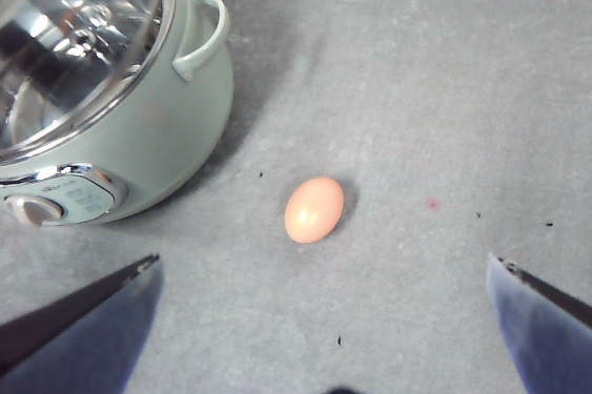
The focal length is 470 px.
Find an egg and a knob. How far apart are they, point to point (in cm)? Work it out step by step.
Egg: pixel (314, 206), depth ≈ 37.4 cm
Knob: pixel (32, 209), depth ≈ 35.6 cm
Offset across the image ≈ 21.0 cm
Depth offset = 37.4 − 35.6 = 1.8 cm
Distance = √(offset across the image² + depth offset²) = √(21.0² + 1.8²) = 21.1 cm
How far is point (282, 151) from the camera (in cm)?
44.4
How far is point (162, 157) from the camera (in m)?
0.38
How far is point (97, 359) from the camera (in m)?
0.09
